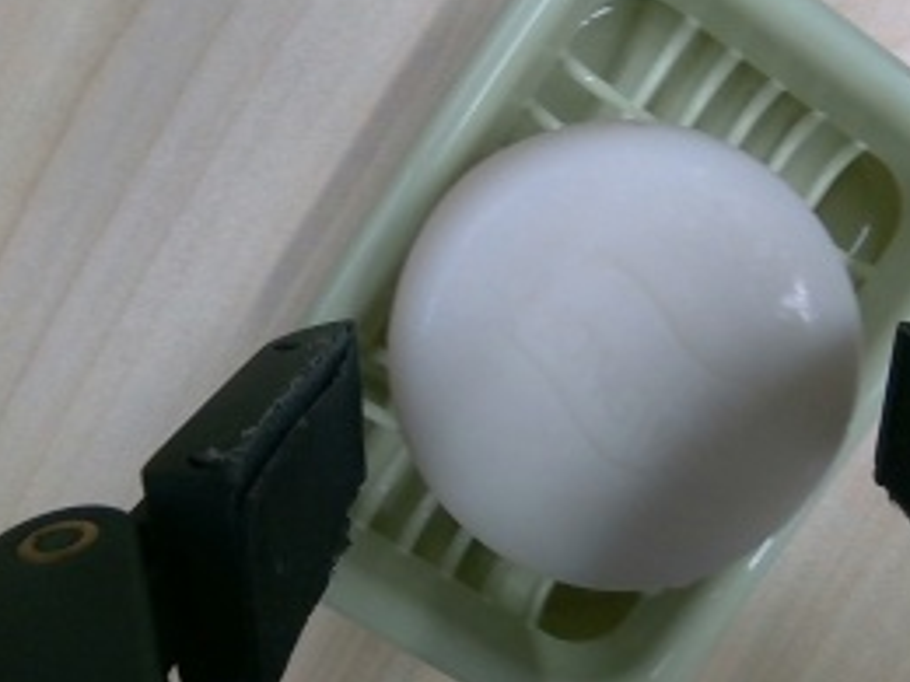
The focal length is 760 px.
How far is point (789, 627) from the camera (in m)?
0.161
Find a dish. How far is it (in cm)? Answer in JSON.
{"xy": [897, 148], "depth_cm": 12.5}
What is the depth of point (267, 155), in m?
0.142
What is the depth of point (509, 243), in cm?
9.7
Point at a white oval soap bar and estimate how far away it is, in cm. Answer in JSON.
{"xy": [621, 354], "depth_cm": 9.8}
